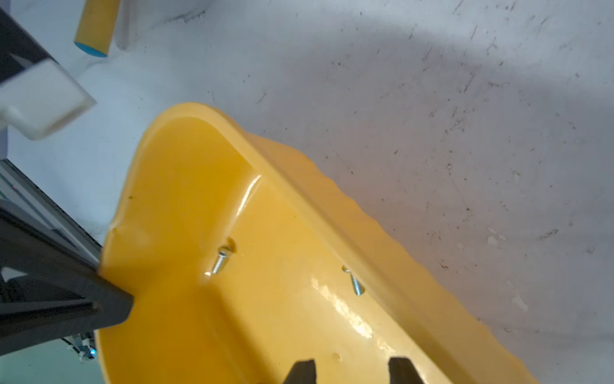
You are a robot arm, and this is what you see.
- Please determine whether the surface at (282, 351) is closer to the camera than the surface at (602, 227).
- No
- Can you tell how far the surface at (383, 23) is from the camera? No need to be exact.
- Approx. 194 millimeters
- Along the viewing direction, how far away is the surface at (124, 42)? No need to be exact.
- Approx. 359 millimeters
